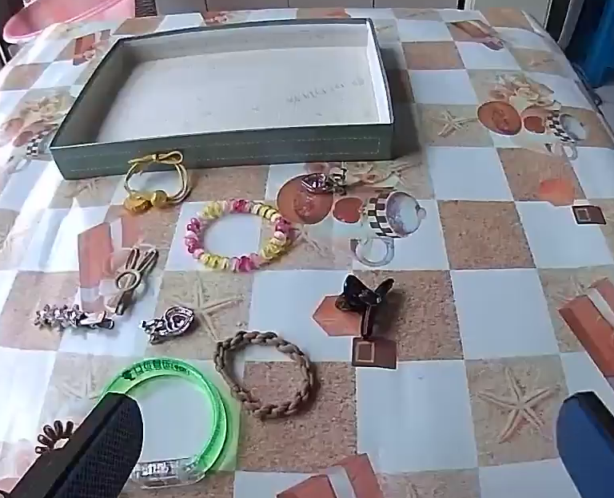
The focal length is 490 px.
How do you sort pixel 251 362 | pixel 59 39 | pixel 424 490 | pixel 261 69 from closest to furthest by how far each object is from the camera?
pixel 424 490 → pixel 251 362 → pixel 261 69 → pixel 59 39

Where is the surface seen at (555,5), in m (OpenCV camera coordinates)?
(0.771, -0.786, 1.277)

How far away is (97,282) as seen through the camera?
32.0 cm

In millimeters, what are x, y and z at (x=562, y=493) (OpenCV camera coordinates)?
(131, 129, 209)

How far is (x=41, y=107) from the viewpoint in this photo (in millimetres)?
473

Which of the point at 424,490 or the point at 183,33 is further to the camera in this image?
the point at 183,33

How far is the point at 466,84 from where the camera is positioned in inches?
17.90

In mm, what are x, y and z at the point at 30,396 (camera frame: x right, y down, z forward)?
(-175, 90, 264)

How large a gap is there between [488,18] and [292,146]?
15.46 inches

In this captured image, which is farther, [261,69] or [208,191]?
[261,69]

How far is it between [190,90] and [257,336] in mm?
294

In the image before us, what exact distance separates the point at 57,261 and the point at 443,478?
0.979 ft

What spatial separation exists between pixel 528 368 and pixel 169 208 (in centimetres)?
27.3

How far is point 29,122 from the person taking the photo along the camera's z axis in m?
0.455

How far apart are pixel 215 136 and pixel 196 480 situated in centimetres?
24.4

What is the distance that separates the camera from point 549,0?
1263 millimetres

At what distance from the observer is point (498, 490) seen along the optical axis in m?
0.216

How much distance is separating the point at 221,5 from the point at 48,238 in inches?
57.04

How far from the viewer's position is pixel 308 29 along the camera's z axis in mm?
501

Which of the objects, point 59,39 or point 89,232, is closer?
point 89,232

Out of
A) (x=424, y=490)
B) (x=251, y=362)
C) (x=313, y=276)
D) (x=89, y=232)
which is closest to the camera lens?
(x=424, y=490)

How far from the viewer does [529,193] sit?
35.1 cm

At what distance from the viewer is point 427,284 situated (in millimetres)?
305
